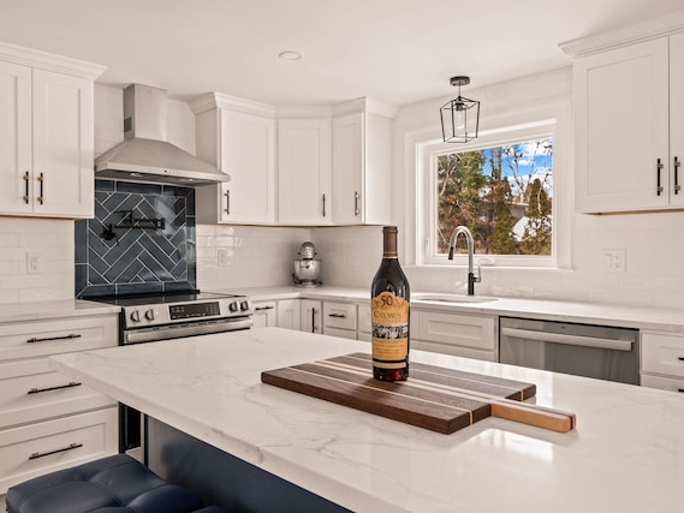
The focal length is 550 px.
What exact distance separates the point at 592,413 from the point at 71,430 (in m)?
2.75

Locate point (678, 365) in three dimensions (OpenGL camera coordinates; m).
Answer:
(1.39, -0.45, -2.26)

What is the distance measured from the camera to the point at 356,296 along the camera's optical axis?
3700 mm

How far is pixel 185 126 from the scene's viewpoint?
4104 millimetres

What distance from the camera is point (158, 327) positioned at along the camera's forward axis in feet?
10.5

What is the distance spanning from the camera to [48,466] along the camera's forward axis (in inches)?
113

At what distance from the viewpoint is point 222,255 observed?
432 centimetres

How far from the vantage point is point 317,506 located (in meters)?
1.16

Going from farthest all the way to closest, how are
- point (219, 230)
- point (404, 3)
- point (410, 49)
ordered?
point (219, 230) → point (410, 49) → point (404, 3)

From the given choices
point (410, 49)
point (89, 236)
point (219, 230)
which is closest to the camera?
point (410, 49)

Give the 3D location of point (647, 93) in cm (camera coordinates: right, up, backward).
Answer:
(149, 80, -267)

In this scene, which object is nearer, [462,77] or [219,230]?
[462,77]

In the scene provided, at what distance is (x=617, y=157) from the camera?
9.07ft

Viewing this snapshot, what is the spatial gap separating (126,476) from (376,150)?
3099mm

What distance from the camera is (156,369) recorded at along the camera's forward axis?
148cm

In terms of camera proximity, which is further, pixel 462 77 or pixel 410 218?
pixel 410 218

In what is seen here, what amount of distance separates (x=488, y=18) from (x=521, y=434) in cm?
225

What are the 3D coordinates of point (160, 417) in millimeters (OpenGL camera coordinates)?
(-369, -328, -1133)

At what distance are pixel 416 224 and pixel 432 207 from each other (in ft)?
0.57

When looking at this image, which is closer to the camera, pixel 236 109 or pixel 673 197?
pixel 673 197

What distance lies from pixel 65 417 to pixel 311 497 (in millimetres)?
2249

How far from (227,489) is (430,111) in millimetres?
3236

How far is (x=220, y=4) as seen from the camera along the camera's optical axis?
8.17ft
